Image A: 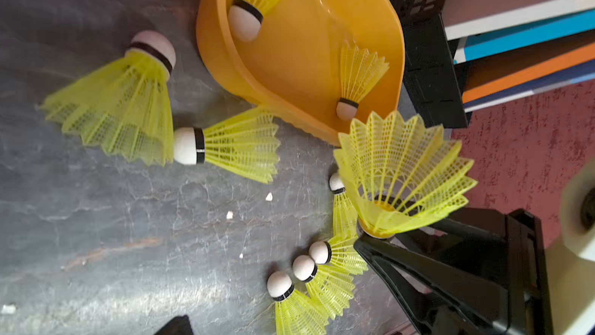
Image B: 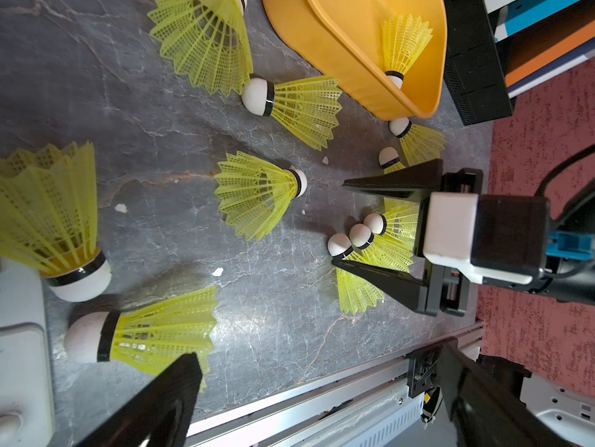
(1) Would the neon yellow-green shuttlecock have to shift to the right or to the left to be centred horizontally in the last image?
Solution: right
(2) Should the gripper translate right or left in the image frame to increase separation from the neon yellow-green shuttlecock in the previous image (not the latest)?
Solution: left
